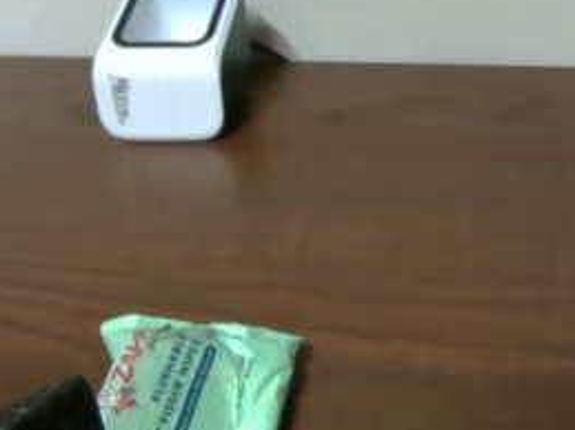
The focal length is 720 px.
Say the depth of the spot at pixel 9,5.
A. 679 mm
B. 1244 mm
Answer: A
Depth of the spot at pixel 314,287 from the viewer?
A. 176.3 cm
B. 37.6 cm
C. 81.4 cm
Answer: B
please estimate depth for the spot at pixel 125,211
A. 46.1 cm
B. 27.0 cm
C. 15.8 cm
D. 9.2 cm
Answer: A
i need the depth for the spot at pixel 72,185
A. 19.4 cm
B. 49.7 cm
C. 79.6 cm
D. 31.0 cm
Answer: B
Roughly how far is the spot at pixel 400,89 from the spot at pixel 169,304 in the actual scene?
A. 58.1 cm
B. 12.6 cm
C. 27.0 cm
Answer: C
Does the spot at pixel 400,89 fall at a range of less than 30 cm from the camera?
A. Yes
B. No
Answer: B
